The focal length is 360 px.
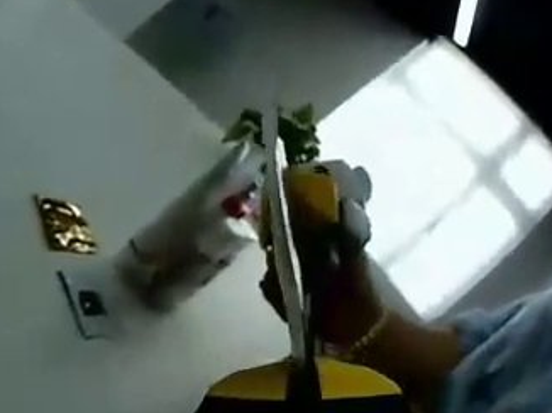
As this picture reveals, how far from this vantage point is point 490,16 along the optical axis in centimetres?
205.4

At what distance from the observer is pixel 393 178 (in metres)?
2.596

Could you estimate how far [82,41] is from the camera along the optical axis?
2.322 ft

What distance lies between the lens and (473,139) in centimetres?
246.4

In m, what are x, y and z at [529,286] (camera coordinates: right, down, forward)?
(1.862, 0.614, 2.139)

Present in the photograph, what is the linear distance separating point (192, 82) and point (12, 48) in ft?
9.752

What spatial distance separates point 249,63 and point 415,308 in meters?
2.482

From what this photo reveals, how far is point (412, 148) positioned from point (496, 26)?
1203mm

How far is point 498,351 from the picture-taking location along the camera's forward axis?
0.776ft

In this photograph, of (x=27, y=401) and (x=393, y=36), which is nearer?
(x=27, y=401)

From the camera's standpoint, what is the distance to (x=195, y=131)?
121.4 cm

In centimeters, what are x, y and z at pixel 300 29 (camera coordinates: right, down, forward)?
(20.7, -162.7, 302.7)

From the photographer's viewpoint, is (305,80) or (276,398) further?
(305,80)

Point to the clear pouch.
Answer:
(185, 236)

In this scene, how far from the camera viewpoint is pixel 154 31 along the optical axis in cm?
335.1

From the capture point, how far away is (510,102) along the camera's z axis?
7.936 ft

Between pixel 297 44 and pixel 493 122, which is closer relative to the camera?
pixel 493 122

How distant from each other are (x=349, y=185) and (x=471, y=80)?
9.589 feet
